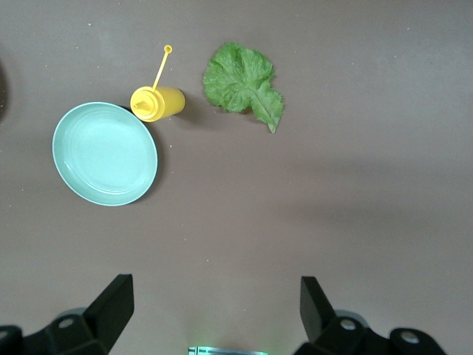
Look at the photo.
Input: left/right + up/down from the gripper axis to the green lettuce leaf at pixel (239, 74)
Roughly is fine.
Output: 2cm to the right, 20cm up
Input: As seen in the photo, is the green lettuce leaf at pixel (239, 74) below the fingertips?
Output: no
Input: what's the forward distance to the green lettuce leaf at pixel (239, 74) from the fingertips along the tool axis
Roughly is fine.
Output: 36cm
